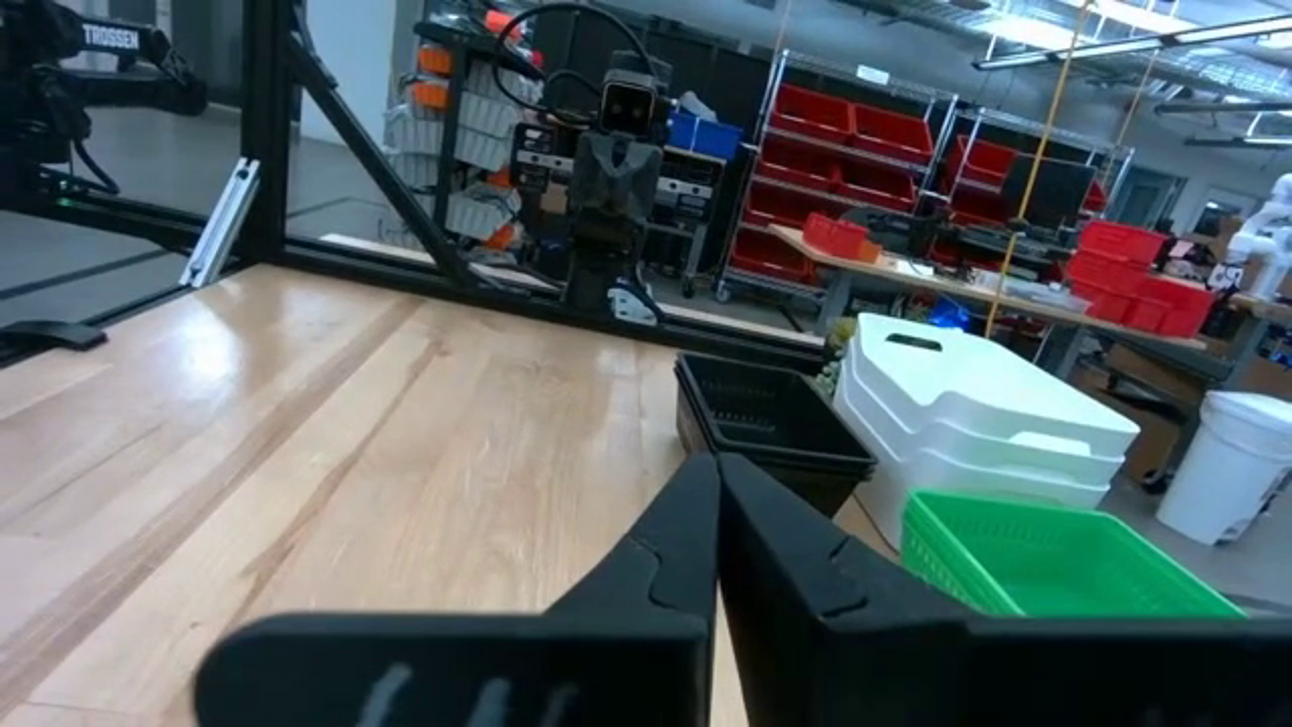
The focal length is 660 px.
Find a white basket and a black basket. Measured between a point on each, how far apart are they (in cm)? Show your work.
White basket: pixel (972, 386), depth ≈ 41.7 cm
Black basket: pixel (756, 412), depth ≈ 54.6 cm
Offset in the image plane ≈ 11.9 cm
Depth offset = 54.6 - 41.7 = 12.9 cm
Total distance = sqrt(offset in the image plane^2 + depth offset^2) = sqrt(11.9^2 + 12.9^2) = 17.6 cm
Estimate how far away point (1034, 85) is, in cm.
440.0
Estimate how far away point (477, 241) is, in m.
2.731
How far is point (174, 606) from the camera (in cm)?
26.9
